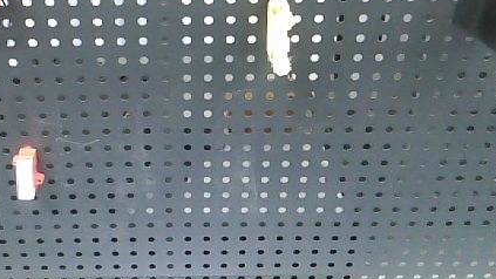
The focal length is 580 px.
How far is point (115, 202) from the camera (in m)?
0.48
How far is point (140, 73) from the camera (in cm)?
43.0
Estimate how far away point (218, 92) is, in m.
0.44
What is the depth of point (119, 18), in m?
0.41
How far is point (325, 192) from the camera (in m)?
0.48
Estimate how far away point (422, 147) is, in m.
0.46
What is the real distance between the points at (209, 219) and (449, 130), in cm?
20.8
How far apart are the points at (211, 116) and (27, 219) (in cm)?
18.6
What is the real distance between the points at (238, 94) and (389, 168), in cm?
14.3
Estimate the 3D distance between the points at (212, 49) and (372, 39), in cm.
11.6
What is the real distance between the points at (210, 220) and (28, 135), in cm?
16.8
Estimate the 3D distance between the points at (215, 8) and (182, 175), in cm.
14.6
